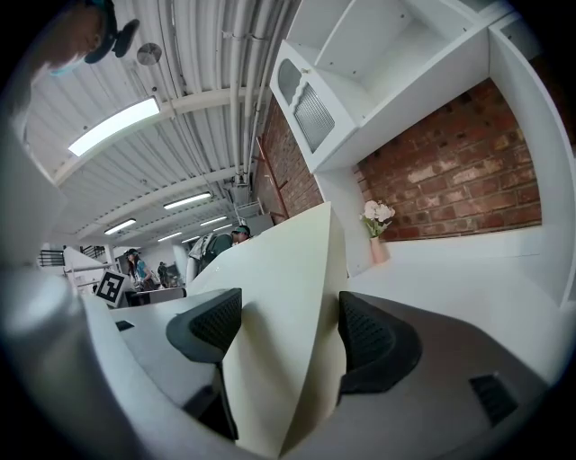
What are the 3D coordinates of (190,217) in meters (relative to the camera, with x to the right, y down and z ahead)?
(-3.339, -0.266, 3.995)

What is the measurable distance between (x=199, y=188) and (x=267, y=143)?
2458 millimetres

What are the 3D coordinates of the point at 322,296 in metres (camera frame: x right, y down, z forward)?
(0.020, 0.042, 0.075)

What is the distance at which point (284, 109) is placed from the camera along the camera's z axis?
0.578 metres

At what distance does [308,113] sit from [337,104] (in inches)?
6.84

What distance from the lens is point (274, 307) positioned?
8.6 centimetres

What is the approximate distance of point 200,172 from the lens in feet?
8.854

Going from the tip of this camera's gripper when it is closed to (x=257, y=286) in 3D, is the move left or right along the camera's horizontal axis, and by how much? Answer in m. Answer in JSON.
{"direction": "left", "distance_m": 0.020}

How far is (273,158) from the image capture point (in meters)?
1.803

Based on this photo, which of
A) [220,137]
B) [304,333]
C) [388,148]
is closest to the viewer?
[304,333]

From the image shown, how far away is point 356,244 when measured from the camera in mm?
603

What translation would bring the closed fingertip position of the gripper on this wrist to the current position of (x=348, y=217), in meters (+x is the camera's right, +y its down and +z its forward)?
(0.283, -0.090, 0.502)

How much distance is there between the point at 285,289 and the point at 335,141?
1.554 ft

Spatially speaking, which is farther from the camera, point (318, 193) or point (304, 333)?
point (318, 193)

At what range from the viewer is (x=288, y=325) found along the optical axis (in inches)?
2.76

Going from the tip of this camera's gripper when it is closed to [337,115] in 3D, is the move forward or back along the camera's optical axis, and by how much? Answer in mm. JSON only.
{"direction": "forward", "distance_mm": 238}

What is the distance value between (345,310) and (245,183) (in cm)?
369.2

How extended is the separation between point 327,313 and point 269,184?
2403 millimetres

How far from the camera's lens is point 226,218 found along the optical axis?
431.5 cm

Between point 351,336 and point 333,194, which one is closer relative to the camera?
point 351,336

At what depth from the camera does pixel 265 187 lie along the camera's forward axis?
2.642m

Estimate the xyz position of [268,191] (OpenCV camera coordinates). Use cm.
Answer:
(-40.0, -64.6, 252.5)

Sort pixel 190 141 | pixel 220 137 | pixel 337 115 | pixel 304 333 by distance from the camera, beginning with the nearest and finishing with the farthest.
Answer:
pixel 304 333 < pixel 337 115 < pixel 190 141 < pixel 220 137

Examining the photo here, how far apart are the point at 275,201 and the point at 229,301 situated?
228.8cm

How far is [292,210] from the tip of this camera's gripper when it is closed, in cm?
170.8

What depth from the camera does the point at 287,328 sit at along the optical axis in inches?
2.71
